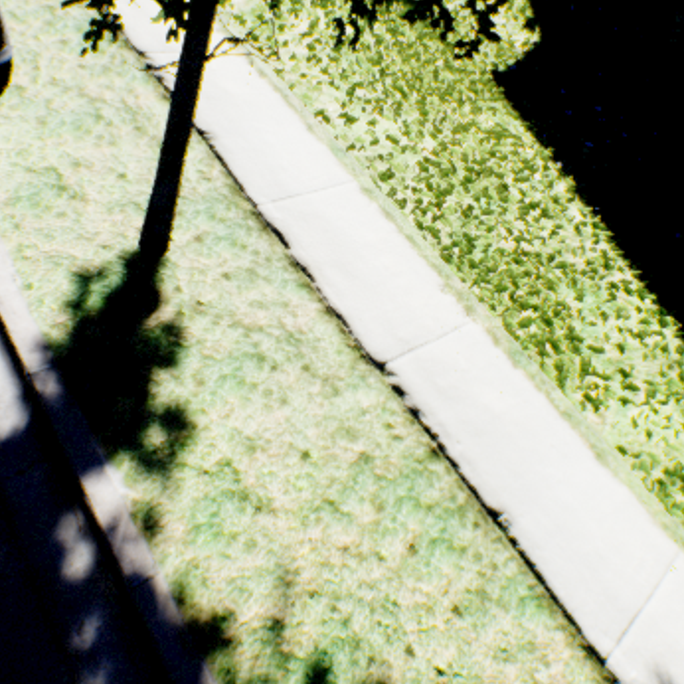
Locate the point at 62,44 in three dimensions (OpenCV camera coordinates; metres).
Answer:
(-2.64, -2.82, 5.65)

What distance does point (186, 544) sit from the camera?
3.65 m

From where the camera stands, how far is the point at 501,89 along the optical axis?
26.9 ft

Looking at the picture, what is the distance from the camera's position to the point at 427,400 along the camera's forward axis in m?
4.79

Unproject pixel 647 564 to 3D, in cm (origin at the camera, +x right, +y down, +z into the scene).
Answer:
(212, 148, 465)

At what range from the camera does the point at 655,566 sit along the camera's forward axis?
4660 millimetres

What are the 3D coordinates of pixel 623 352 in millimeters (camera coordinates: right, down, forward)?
(2656, 59, 5980)

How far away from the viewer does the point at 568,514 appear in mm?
4647

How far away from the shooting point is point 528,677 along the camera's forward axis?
391cm

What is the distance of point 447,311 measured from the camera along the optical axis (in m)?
5.40

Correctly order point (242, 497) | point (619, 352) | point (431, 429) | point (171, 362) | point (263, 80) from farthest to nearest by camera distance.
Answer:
point (263, 80) → point (619, 352) → point (431, 429) → point (171, 362) → point (242, 497)

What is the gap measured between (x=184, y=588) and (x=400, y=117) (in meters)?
5.50

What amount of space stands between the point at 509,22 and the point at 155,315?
800 cm

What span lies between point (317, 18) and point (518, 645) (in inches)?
285

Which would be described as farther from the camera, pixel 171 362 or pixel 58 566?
pixel 171 362

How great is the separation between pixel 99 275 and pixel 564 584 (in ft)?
12.0

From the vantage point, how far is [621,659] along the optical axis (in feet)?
13.7

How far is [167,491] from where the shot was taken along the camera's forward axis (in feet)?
12.3

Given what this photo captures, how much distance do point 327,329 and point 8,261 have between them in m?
2.22

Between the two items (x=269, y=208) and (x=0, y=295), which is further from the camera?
(x=269, y=208)

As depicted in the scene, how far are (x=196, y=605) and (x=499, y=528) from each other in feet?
6.49

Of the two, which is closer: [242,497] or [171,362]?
[242,497]

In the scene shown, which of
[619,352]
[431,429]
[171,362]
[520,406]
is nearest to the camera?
[171,362]
